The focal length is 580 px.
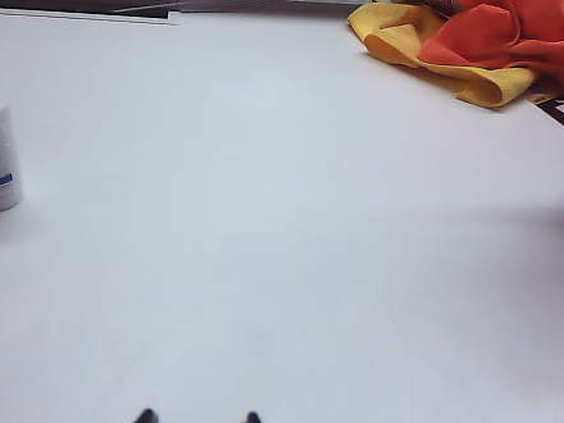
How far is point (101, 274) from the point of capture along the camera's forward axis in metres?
0.307

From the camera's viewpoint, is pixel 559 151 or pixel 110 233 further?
pixel 559 151

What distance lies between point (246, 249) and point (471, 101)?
1.032ft

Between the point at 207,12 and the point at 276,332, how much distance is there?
0.510 m

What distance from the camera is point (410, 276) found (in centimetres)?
33.6

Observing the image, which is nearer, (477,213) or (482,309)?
(482,309)

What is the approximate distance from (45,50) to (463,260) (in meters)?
0.426

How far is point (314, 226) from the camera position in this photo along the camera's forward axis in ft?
1.194

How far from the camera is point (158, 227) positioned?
34.6cm

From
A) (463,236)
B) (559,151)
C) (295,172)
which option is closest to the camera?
(463,236)

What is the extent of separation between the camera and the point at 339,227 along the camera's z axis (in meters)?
0.367

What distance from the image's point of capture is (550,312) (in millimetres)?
325

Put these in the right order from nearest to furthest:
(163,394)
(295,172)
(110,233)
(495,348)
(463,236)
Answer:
(163,394)
(495,348)
(110,233)
(463,236)
(295,172)

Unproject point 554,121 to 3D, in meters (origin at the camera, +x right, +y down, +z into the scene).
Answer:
(0.243, -0.081, 0.534)

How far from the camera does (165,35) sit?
613 mm

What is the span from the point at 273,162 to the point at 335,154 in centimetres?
5.1

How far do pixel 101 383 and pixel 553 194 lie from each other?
33.4 centimetres

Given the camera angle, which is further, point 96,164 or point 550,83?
point 550,83

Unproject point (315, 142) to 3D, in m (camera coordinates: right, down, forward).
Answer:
(0.026, -0.054, 0.455)

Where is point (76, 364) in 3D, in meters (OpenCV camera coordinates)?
(-0.092, 0.068, 0.260)

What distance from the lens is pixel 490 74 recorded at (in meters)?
0.549

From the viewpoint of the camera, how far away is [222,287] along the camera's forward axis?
310 mm

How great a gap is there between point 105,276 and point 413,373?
0.162 meters
